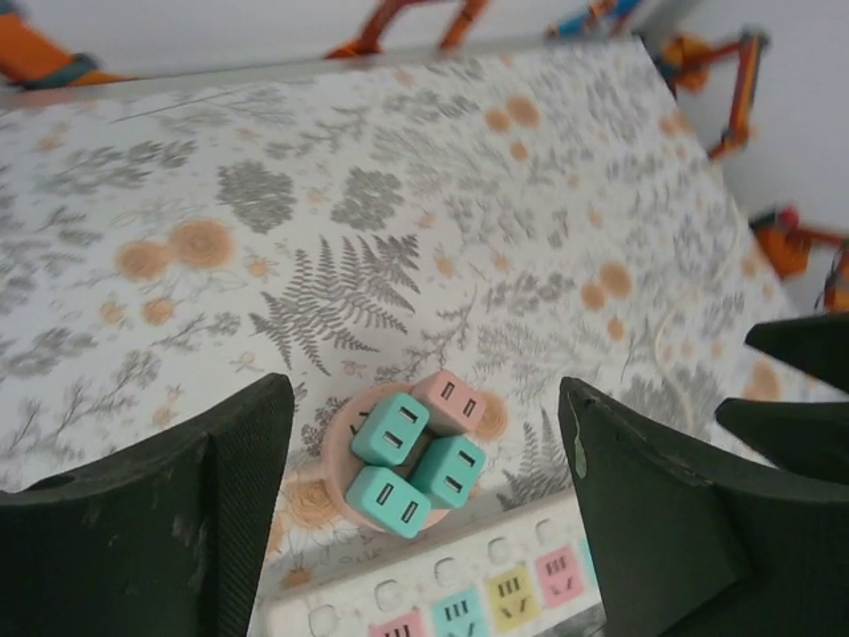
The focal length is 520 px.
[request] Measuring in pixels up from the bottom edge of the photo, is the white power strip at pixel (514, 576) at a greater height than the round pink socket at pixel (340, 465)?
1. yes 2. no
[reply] 2
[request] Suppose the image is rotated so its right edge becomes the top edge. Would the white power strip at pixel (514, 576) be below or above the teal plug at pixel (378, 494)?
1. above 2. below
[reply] 1
